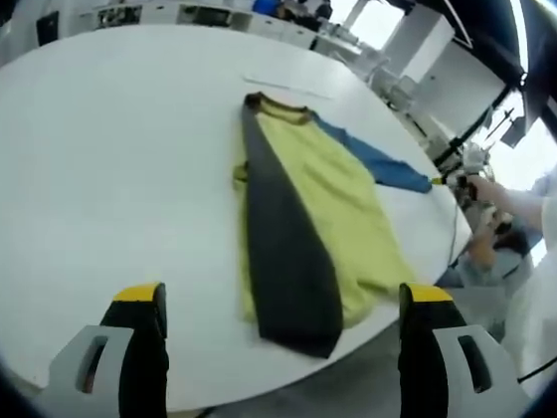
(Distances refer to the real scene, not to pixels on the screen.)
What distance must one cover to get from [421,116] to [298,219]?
5300 mm

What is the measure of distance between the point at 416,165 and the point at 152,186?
0.708 metres

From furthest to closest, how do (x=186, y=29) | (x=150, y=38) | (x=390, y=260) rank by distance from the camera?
1. (x=186, y=29)
2. (x=150, y=38)
3. (x=390, y=260)

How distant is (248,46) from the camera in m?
0.629

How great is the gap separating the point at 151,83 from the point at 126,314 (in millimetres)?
449

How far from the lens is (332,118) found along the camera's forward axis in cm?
49.4

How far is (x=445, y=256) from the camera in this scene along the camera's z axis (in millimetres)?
384

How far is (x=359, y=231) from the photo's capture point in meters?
0.303

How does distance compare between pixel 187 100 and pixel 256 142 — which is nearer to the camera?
pixel 256 142

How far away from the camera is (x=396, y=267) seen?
10.73 inches

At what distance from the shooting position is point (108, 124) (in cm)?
23.9

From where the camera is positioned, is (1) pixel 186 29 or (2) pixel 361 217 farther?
(1) pixel 186 29

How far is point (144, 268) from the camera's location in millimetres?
177

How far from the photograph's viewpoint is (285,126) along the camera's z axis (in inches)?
14.91

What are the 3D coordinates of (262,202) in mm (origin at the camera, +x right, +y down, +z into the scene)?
(-19, -7, 242)

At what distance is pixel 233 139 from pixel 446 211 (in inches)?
25.12

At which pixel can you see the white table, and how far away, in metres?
(103, 162), 0.209 metres

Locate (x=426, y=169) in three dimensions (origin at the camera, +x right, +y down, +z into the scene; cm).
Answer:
(52.2, -13.1, 60.5)
